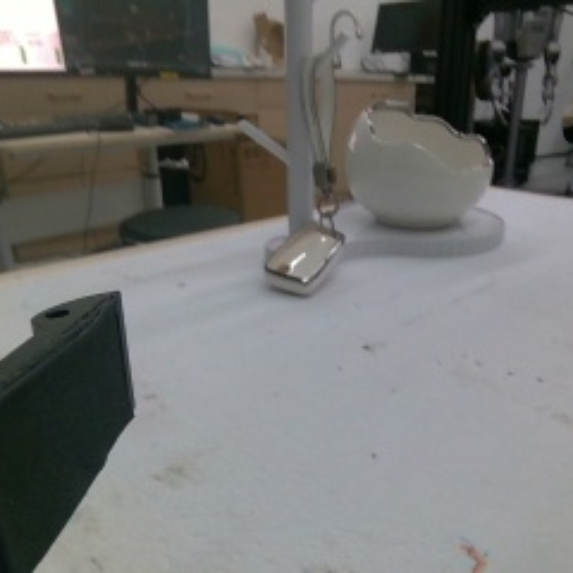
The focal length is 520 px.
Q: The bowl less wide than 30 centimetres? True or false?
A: true
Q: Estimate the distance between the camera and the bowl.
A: Around 42.6 centimetres.
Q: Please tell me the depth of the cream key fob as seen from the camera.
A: Roughly 36.7 centimetres.
